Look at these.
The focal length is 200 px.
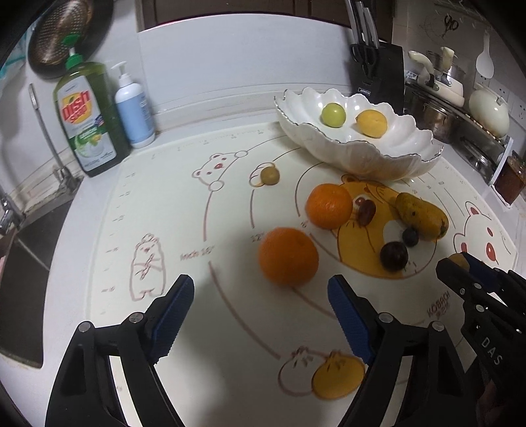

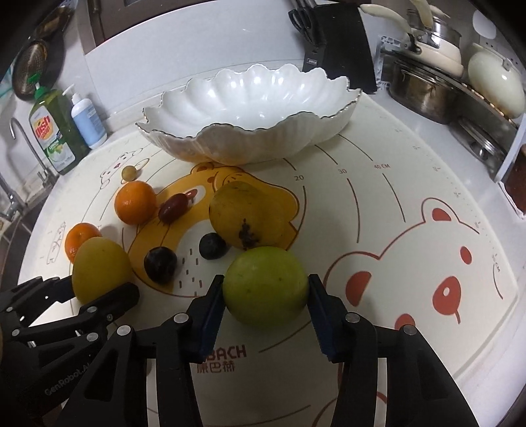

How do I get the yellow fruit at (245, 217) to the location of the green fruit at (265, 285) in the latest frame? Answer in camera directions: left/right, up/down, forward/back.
1.2 centimetres to the right, 3.3 centimetres down, 3.1 centimetres back.
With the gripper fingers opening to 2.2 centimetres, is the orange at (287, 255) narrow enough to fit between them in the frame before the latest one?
Nope.
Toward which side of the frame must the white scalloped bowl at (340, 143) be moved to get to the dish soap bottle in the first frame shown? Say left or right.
Left.
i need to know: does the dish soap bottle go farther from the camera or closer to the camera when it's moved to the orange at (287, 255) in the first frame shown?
Closer.
